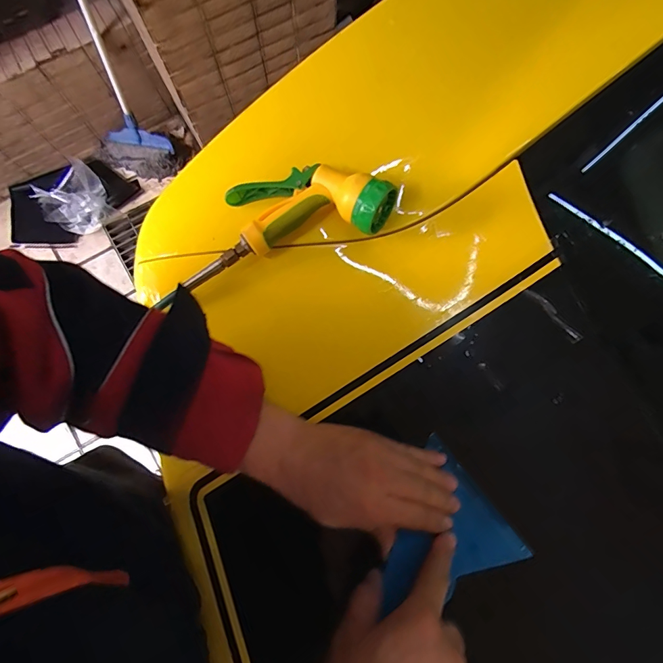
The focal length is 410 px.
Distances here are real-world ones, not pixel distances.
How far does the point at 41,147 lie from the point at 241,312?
1.816 meters

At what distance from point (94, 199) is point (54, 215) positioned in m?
0.219

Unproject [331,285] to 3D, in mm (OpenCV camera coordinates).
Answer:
(0, -54, 479)

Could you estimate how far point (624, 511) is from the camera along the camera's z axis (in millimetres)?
397

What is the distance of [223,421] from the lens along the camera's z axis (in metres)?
0.331

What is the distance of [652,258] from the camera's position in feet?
1.338

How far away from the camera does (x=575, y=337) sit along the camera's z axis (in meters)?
0.411

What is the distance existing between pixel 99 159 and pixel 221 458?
201.9cm

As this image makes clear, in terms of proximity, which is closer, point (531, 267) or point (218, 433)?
point (218, 433)

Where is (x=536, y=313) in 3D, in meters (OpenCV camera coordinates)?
(0.213, -0.019, 0.424)

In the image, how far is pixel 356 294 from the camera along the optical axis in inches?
18.76

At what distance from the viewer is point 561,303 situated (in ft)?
1.376

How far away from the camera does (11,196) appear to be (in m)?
1.861

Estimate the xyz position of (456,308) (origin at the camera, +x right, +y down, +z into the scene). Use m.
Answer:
(0.138, -0.025, 0.449)

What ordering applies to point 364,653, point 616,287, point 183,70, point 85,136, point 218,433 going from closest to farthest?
point 364,653
point 218,433
point 616,287
point 183,70
point 85,136

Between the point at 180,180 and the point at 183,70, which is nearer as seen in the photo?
the point at 180,180

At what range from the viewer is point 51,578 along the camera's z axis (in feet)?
0.691

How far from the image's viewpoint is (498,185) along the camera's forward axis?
0.464m

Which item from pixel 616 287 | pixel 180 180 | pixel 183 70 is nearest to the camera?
pixel 616 287

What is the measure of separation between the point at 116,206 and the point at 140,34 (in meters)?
0.644

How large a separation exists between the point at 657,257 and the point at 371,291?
0.944ft

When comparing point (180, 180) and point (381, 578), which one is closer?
point (381, 578)

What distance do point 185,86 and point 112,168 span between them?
2.402 ft
